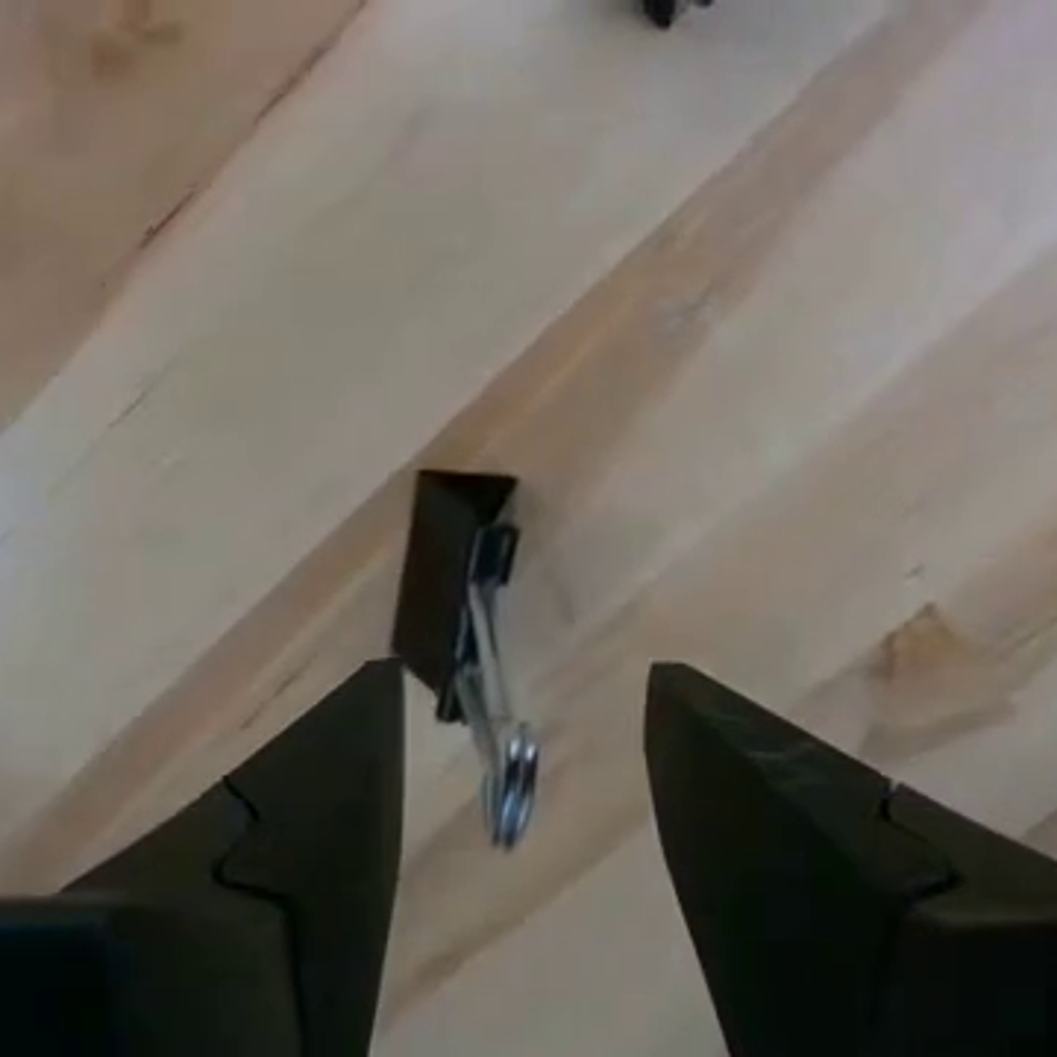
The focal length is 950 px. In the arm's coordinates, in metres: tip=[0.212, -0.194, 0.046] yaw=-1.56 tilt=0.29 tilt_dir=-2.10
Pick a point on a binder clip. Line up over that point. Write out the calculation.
Binder clip: at (465, 600)
Spot straight below the gripper: (458, 569)
Error right in the image ≈ 0.001 m
Error up in the image ≈ -0.005 m
Image right, in the arm's axes = (cos(yaw), sin(yaw)) = (cos(-1.56), sin(-1.56)) = (0.011, -1.000)
Image up, in the arm's axes = (-sin(yaw), cos(yaw)) = (1.000, 0.011)
Move = error right × image right + error up × image up = 0.001 × (0.011, -1.000) + (-0.005) × (1.000, 0.011) = (-0.005, -0.001) m
Target = tip + move = (0.212, -0.194) + (-0.005, -0.001) = (0.207, -0.195) m
Distance to move = √((-0.005)² + (-0.001)²) = 0.005 m
Lined up to begin with (within 0.02 m)? 0.005 < 0.02, so yes
